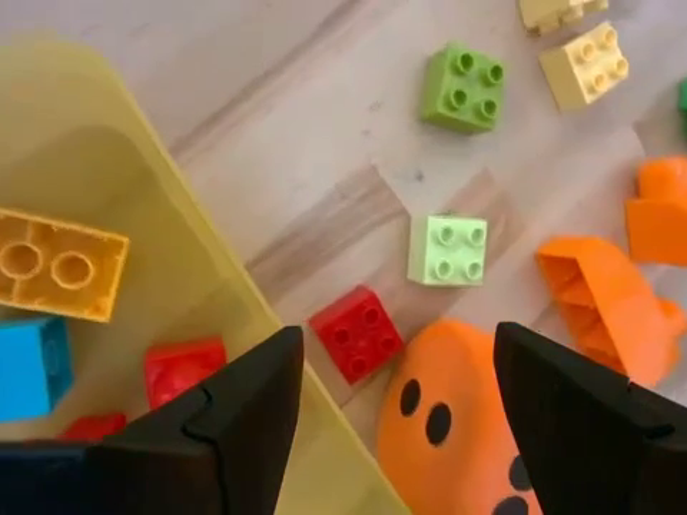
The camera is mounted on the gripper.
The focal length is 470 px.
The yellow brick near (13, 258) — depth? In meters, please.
0.163
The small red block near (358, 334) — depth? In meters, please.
0.207
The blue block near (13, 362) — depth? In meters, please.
0.157
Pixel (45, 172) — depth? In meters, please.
0.184
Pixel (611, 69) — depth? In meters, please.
0.229
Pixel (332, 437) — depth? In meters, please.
0.226
